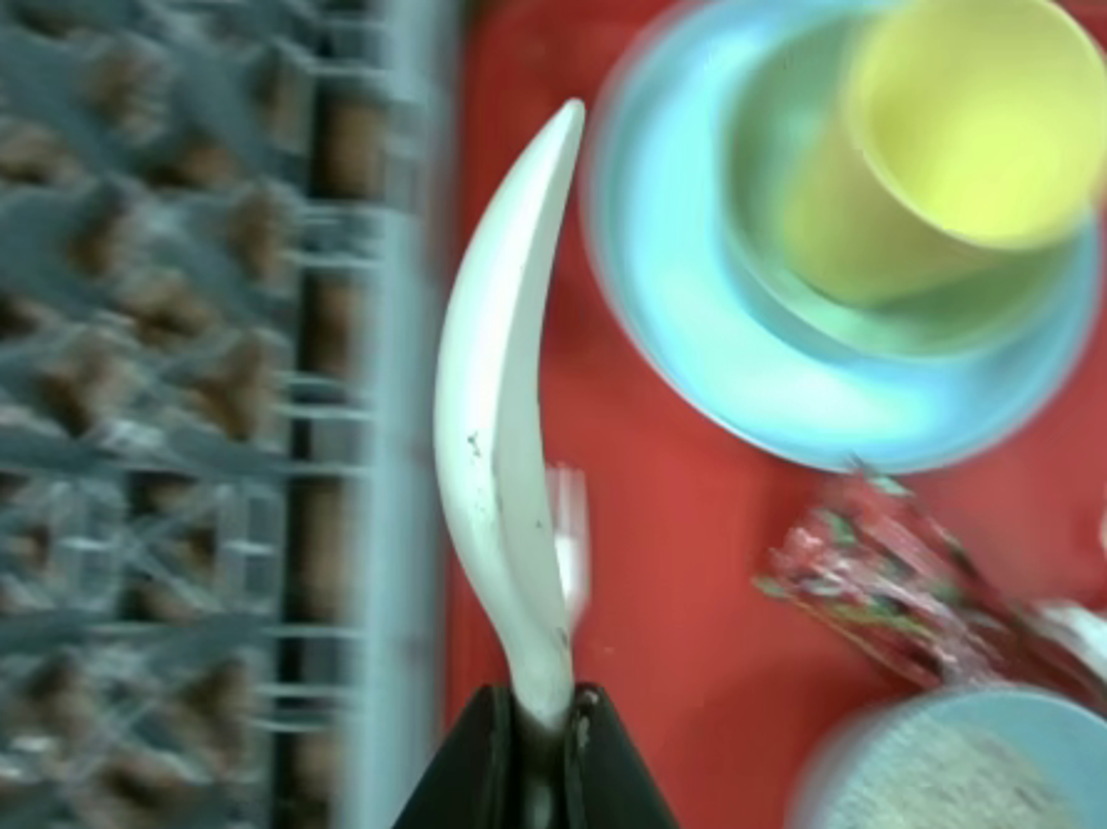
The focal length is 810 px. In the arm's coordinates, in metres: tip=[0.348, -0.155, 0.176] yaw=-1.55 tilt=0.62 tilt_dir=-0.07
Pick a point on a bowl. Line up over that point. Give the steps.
Bowl: pixel (1105, 782)
Spot straight below the gripper: (506, 627)
Error right in the image ~ 0.189 m
Error up in the image ~ -0.047 m
Image right, in the arm's axes = (cos(yaw), sin(yaw)) = (cos(-1.55), sin(-1.55)) = (0.021, -1.000)
Image up, in the arm's axes = (-sin(yaw), cos(yaw)) = (1.000, 0.021)
Move = error right * image right + error up * image up = 0.189 * (0.021, -1.000) + (-0.047) * (1.000, 0.021) = (-0.043, -0.190) m
Target = tip + move = (0.348, -0.155) + (-0.043, -0.190) = (0.305, -0.345) m
Distance to move = sqrt((-0.043)**2 + (-0.190)**2) = 0.195 m
Already lined up (within 0.02 m)? 0.195 >= 0.02, so no
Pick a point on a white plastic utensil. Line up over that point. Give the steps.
White plastic utensil: pixel (486, 374)
Spot straight below the gripper: (506, 627)
Error right in the image ~ -0.007 m
Error up in the image ~ 0.040 m
Image right, in the arm's axes = (cos(yaw), sin(yaw)) = (cos(-1.55), sin(-1.55)) = (0.021, -1.000)
Image up, in the arm's axes = (-sin(yaw), cos(yaw)) = (1.000, 0.021)
Move = error right * image right + error up * image up = -0.007 * (0.021, -1.000) + 0.040 * (1.000, 0.021) = (0.040, 0.008) m
Target = tip + move = (0.348, -0.155) + (0.040, 0.008) = (0.388, -0.147) m
Distance to move = sqrt(0.040**2 + 0.008**2) = 0.041 m
Already lined up (within 0.02 m)? 0.041 >= 0.02, so no
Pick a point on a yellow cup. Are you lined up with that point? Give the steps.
Yellow cup: pixel (956, 173)
Spot straight below the gripper: (506, 627)
Error right in the image ~ 0.117 m
Error up in the image ~ 0.125 m
Image right, in the arm's axes = (cos(yaw), sin(yaw)) = (cos(-1.55), sin(-1.55)) = (0.021, -1.000)
Image up, in the arm's axes = (-sin(yaw), cos(yaw)) = (1.000, 0.021)
Move = error right * image right + error up * image up = 0.117 * (0.021, -1.000) + 0.125 * (1.000, 0.021) = (0.127, -0.114) m
Target = tip + move = (0.348, -0.155) + (0.127, -0.114) = (0.475, -0.269) m
Distance to move = sqrt(0.127**2 + (-0.114)**2) = 0.171 m
Lined up (within 0.02 m)? 0.171 >= 0.02, so no
